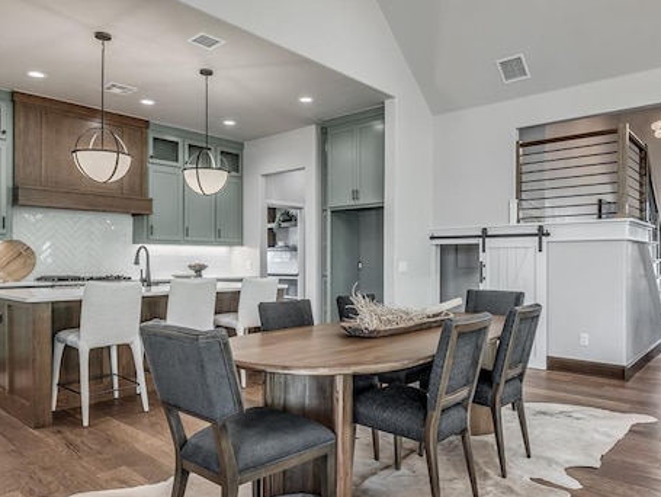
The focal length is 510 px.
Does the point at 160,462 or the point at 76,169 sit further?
the point at 76,169

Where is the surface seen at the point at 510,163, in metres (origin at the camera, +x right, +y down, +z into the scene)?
(2.06, -0.96, 5.77)

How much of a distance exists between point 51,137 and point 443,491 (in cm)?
554

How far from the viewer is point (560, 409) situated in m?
3.82

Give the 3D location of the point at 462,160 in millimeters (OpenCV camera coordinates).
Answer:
(1603, -1058, 6143)

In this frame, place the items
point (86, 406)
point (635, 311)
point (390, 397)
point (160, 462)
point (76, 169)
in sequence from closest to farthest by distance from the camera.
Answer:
point (390, 397) → point (160, 462) → point (86, 406) → point (635, 311) → point (76, 169)

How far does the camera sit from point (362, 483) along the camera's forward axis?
2.57 m

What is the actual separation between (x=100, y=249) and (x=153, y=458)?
4.08 metres

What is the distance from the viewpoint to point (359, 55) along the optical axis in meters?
5.16

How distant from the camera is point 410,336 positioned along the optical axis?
8.86 feet

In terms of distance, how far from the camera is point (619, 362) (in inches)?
188

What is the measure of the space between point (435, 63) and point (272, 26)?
7.38 ft

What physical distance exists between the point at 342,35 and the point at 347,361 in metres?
3.82

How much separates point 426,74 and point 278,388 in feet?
15.1

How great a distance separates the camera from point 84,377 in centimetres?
356

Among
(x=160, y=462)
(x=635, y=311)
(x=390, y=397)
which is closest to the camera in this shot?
(x=390, y=397)

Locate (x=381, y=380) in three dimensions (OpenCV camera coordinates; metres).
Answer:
(0.34, 0.87, 3.31)

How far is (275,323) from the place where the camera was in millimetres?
3209

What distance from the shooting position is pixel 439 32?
17.9ft

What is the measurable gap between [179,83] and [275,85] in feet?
3.16

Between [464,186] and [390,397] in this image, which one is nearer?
[390,397]

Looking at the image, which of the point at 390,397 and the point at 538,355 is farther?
the point at 538,355

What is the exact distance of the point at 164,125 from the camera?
6875 mm
